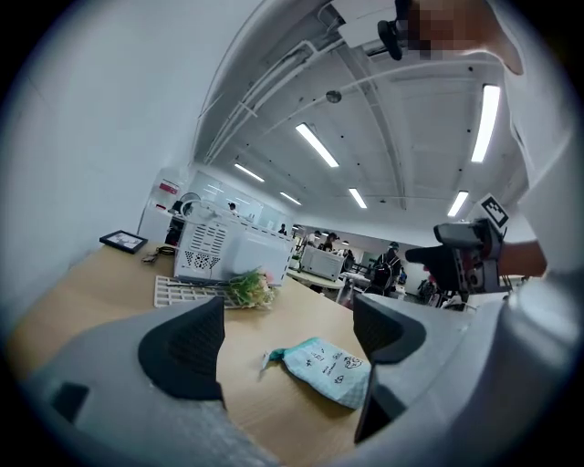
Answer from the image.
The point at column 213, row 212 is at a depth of 39 cm.
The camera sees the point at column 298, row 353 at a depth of 23 cm.
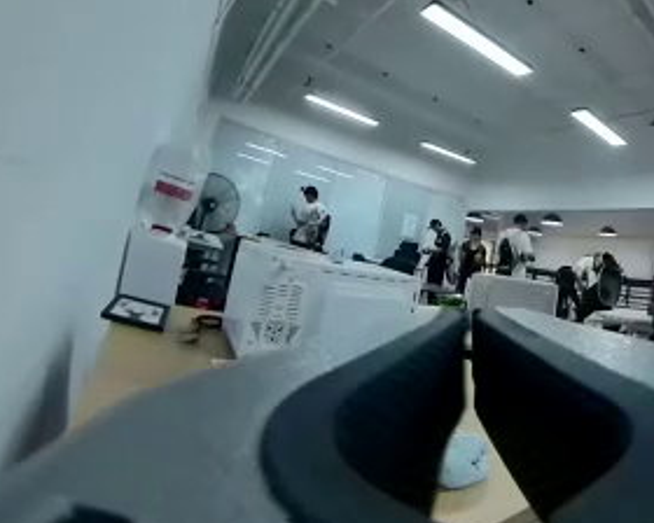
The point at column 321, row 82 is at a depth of 531 cm.
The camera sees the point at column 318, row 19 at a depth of 404 cm.
